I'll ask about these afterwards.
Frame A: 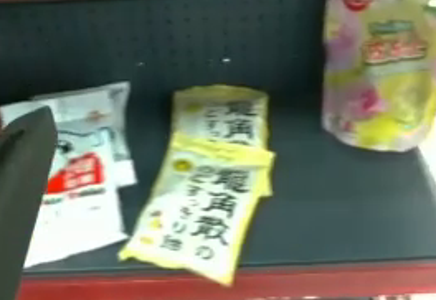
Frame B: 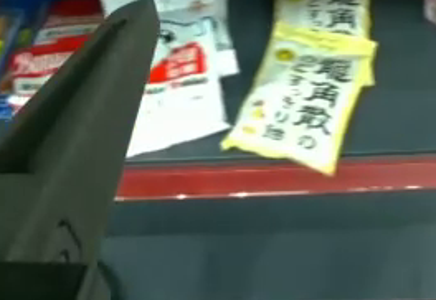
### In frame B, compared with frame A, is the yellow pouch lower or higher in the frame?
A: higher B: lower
A

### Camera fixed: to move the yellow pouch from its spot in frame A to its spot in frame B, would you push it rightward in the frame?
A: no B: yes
B

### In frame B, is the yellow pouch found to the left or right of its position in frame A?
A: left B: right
B

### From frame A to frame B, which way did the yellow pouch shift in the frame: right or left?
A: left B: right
B

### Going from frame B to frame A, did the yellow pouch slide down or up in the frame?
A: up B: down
B

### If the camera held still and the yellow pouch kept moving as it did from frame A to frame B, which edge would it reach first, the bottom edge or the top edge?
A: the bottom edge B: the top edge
B

